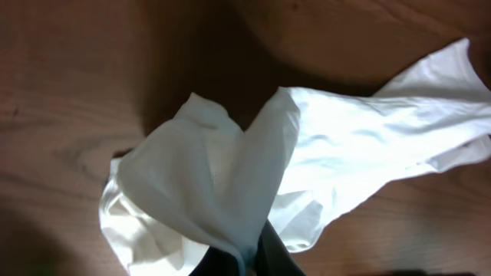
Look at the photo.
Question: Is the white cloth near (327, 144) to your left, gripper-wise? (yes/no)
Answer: No.

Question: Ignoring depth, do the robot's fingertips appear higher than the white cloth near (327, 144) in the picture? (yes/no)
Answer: No.

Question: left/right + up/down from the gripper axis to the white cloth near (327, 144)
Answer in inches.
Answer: right: 4; down: 3

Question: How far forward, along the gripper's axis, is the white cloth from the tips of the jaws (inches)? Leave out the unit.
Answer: 8

